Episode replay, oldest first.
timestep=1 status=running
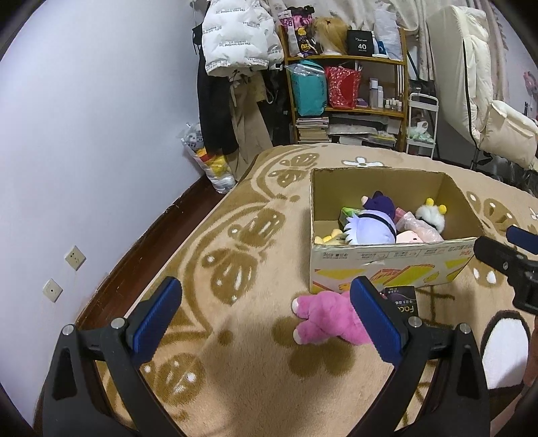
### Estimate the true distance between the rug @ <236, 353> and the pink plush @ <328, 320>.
119 millimeters

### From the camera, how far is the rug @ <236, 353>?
214 millimeters

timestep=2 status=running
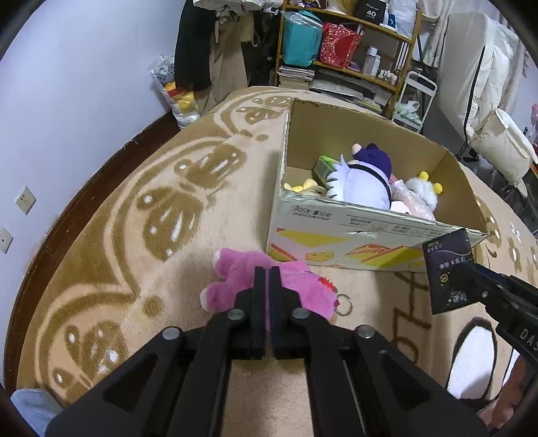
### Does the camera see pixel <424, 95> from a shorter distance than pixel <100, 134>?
no

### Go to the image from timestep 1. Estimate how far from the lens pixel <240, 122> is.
1091 millimeters

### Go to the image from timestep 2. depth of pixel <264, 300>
90 millimeters

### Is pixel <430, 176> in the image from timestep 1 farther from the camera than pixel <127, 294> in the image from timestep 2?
yes

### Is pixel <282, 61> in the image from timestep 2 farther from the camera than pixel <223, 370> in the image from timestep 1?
yes

